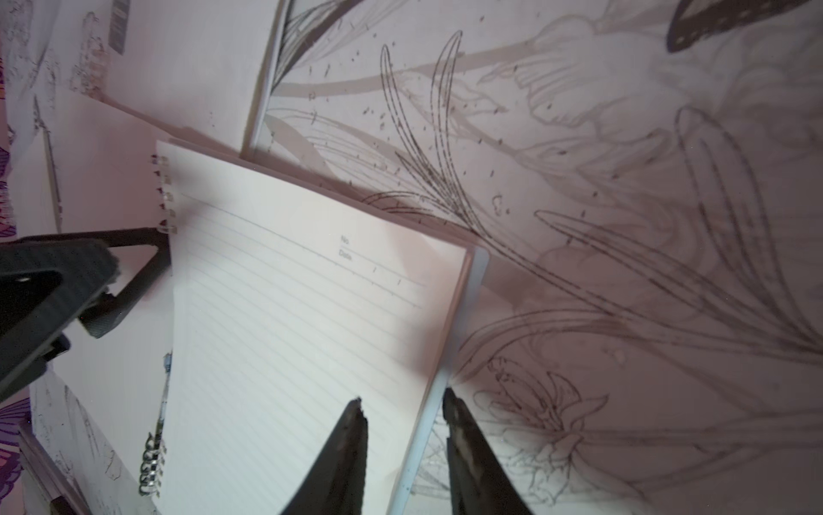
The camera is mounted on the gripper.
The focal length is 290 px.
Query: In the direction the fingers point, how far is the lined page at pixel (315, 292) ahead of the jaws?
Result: about 0.045 metres
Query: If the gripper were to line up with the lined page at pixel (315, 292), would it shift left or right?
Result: left
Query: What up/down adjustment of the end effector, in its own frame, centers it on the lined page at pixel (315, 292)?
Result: 0.015 metres up
